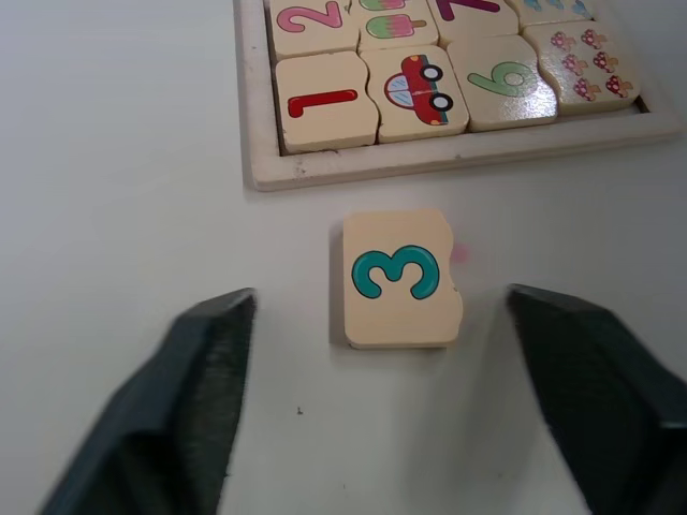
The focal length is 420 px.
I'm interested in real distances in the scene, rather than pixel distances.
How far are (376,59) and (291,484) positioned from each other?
0.12 meters

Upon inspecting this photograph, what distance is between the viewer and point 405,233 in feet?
0.36

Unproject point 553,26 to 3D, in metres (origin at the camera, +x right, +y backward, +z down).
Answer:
(0.072, -0.144, -0.079)

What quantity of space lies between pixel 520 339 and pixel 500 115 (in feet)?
0.22

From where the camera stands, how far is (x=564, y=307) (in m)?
0.08

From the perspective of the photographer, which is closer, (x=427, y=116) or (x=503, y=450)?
(x=503, y=450)

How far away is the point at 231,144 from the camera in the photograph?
4.90 inches

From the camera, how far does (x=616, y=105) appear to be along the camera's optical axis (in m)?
0.13

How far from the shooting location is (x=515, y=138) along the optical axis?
4.91 inches

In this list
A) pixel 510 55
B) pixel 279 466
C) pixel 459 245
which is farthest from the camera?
pixel 510 55

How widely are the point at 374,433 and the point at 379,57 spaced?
11.2 cm

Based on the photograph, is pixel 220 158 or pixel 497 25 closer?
pixel 220 158

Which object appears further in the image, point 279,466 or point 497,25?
point 497,25

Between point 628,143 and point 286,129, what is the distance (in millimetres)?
104

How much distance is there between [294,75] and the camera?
0.434ft

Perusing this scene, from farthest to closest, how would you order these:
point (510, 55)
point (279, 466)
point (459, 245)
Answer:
point (510, 55) → point (459, 245) → point (279, 466)

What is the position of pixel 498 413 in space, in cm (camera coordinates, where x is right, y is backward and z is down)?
(3.5, -9.5, 3.5)

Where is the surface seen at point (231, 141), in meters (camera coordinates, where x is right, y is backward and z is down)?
(-0.033, -0.125, -0.034)

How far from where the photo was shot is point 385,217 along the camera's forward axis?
11.2cm

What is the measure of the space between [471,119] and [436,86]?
1.6 cm

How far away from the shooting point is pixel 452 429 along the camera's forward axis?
9.3 centimetres

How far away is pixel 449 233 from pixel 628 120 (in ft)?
0.24

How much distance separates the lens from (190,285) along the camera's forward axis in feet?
0.35
